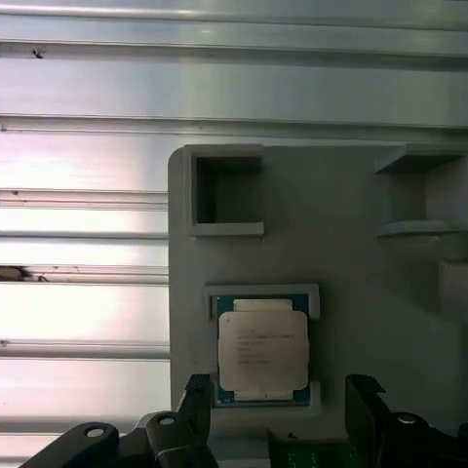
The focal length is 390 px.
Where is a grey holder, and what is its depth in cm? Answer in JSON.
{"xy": [430, 179], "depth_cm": 19.5}
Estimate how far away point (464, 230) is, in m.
0.164
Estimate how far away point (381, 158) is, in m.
0.195
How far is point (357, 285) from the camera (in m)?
0.201
